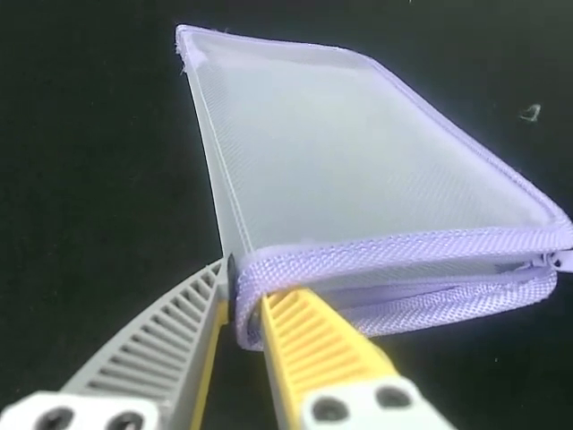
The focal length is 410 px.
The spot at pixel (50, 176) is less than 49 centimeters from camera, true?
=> Yes
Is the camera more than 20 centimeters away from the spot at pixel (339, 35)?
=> Yes
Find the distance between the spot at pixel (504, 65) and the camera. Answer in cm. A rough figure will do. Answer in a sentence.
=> Measured from the camera, the spot at pixel (504, 65) is 36 centimeters away.
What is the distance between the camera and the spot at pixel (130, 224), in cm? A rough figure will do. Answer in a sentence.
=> The spot at pixel (130, 224) has a depth from the camera of 22 centimeters.
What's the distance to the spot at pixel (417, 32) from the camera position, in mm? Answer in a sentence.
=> The depth of the spot at pixel (417, 32) is 346 millimeters.
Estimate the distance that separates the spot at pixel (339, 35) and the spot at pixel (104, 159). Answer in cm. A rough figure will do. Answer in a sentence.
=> The Euclidean distance from the spot at pixel (339, 35) to the spot at pixel (104, 159) measures 20 centimeters.
